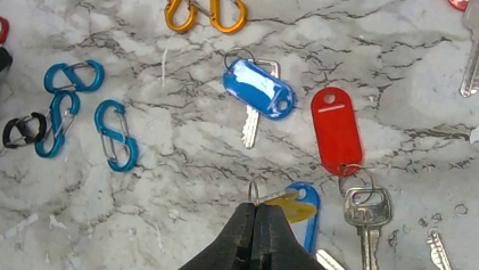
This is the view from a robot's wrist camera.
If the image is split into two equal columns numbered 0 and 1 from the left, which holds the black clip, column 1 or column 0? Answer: column 0
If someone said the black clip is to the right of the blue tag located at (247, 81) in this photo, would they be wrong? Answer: yes
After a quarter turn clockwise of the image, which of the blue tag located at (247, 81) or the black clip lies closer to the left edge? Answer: the black clip
